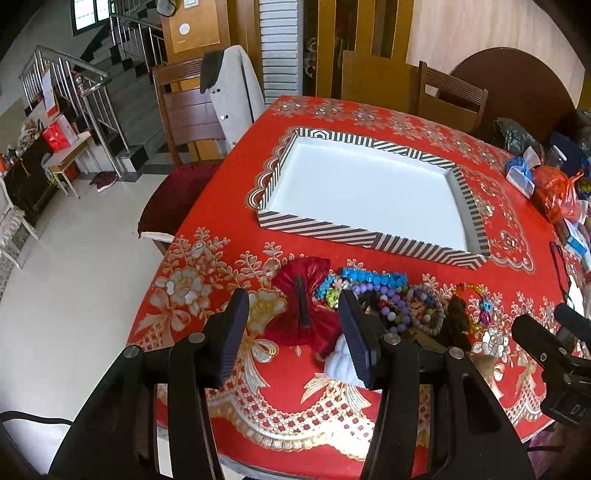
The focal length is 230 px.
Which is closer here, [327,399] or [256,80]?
[327,399]

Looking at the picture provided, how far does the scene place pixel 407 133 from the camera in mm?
479

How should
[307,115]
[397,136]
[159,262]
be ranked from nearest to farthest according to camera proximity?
[397,136], [307,115], [159,262]

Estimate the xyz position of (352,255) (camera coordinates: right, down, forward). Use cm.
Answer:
(7.4, 1.7, 27.3)

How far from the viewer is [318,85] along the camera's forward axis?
0.935m

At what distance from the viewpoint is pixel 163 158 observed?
1748 millimetres

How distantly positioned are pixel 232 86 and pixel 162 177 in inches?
47.20

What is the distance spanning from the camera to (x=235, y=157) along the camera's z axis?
1.307 ft

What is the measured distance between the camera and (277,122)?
0.485 m

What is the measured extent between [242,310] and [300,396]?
0.464 feet

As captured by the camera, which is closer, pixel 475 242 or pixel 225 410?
pixel 225 410

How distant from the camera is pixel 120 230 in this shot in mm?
1262

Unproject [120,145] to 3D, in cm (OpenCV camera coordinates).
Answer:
(-159.9, -89.0, 152.3)

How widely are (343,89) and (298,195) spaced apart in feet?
2.875

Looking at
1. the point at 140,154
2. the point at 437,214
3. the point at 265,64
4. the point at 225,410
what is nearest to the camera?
the point at 225,410

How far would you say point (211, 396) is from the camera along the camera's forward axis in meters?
0.177

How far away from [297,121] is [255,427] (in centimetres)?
56.3

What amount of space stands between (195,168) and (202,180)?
0.342ft

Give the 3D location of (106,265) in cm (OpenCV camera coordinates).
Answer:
(-119.9, 15.2, 109.7)

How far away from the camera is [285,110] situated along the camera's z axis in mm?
528

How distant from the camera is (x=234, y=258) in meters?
0.271

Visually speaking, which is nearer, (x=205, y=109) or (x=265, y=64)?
(x=205, y=109)

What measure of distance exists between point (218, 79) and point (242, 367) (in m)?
0.930
